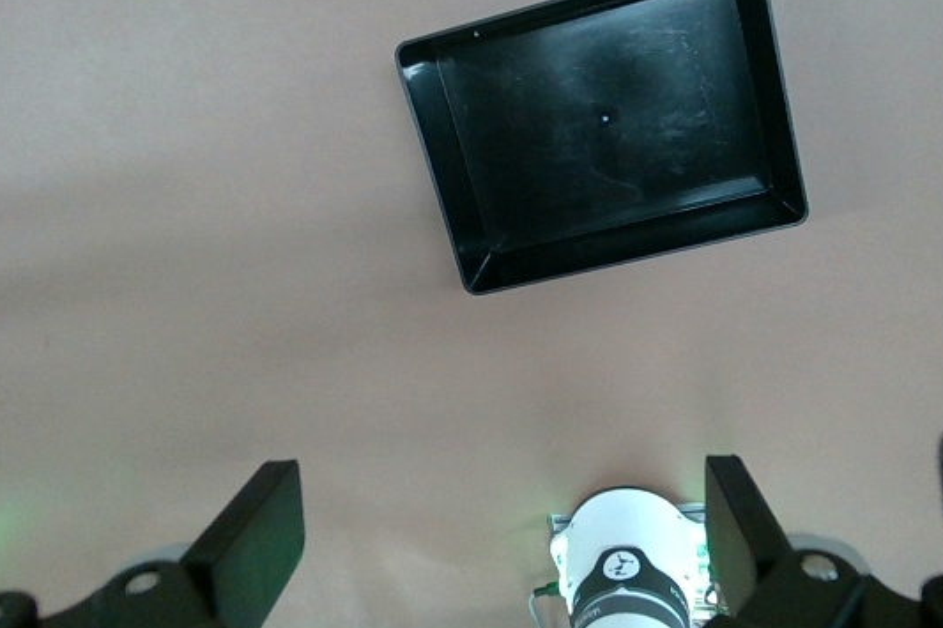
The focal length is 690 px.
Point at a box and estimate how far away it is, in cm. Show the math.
Location: (602, 142)
Edges: (431, 171), (782, 83)
Apparent span = sqrt((782 - 431)^2 + (171 - 83)^2) = 362 px
Actual span ≈ 33.2 cm
Distance = focal length * actual span / apparent span = 690 * 33.2 / 362 = 63.3 cm
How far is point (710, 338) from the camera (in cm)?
73.8
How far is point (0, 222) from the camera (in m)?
0.80
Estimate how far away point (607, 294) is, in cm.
73.9
